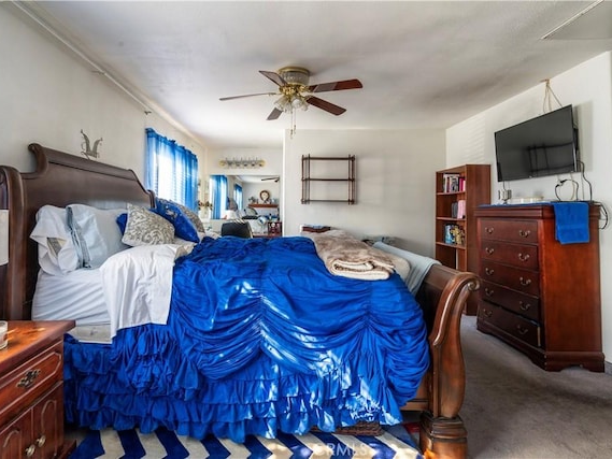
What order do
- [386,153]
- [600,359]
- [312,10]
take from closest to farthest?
[312,10] < [600,359] < [386,153]

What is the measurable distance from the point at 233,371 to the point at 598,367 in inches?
112

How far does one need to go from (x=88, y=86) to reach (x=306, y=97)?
1.87 meters

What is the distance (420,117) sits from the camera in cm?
452

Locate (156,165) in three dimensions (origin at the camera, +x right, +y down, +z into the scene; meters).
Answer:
(-1.89, -0.82, 4.14)

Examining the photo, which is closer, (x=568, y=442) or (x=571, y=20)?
(x=568, y=442)

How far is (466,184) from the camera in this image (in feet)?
13.7

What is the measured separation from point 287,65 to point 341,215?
273cm

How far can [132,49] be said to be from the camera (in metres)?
2.53

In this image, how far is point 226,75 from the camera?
3.00 meters

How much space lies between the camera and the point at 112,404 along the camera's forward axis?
66.9 inches

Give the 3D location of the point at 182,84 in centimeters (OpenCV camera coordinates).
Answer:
(-122, -143, 322)

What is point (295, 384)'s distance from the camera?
1646 millimetres

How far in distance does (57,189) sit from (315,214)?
3.53 m

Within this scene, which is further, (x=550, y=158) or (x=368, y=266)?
(x=550, y=158)

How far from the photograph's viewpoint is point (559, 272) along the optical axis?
267 cm

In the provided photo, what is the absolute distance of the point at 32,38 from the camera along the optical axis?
2.13 meters

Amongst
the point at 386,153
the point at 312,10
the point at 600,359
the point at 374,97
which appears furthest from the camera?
the point at 386,153

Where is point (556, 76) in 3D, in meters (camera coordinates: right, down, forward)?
(2.32, -1.41, 3.15)

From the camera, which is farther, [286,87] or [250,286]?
[286,87]

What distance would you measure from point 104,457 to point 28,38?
2.53 meters

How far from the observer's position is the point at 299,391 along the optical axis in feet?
5.39

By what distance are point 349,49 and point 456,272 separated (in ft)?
6.19
